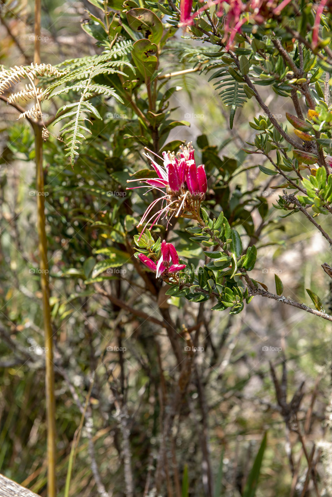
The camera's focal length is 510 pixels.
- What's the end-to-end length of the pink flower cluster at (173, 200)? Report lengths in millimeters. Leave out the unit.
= 94
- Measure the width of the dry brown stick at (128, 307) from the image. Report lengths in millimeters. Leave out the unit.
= 5
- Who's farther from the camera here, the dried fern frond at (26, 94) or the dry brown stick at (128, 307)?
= dry brown stick
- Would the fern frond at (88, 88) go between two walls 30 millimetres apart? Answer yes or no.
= no
